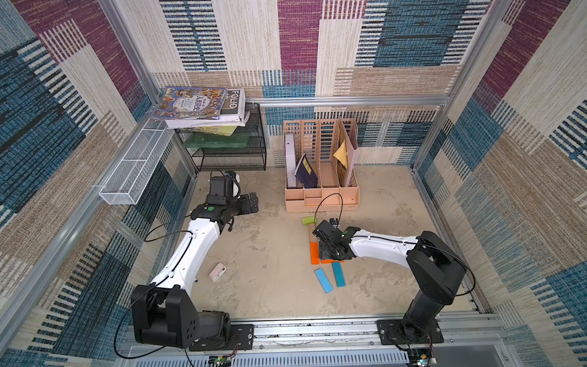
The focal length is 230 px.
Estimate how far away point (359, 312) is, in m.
0.800
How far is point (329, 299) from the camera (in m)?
0.824
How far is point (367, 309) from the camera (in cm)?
80.5
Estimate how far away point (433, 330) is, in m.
0.755
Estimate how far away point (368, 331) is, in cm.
77.1
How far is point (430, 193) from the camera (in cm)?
115.8
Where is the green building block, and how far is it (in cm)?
(306, 219), 103.4 cm
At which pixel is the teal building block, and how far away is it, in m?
(336, 267), 0.897 m
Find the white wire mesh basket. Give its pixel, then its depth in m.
(125, 184), 0.714 m
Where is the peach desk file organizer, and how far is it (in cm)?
(320, 172), 119.1 cm
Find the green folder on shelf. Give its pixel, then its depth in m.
(192, 140), 1.009 m
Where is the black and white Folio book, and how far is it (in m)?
(234, 112), 0.810 m
